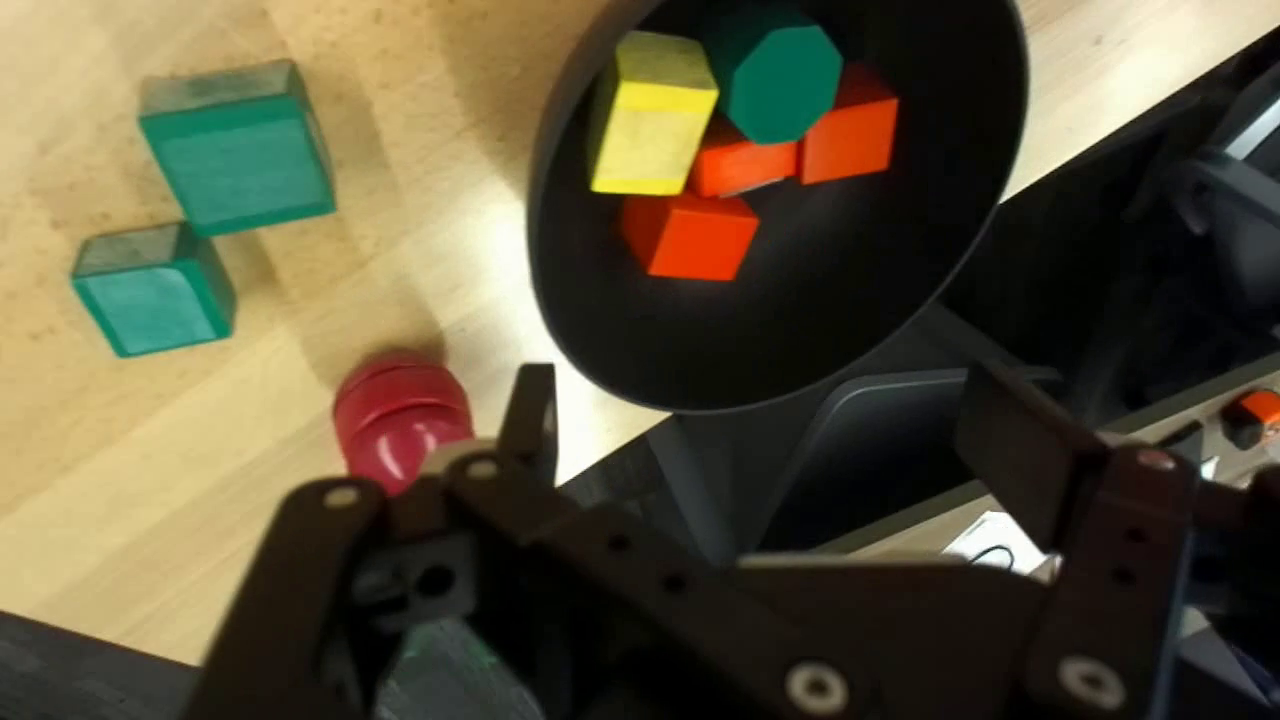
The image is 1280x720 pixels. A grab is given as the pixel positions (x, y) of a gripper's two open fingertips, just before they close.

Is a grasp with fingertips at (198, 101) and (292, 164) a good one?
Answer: No

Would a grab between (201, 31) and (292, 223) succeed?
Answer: Yes

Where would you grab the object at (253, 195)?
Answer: [[131, 155], [356, 120]]

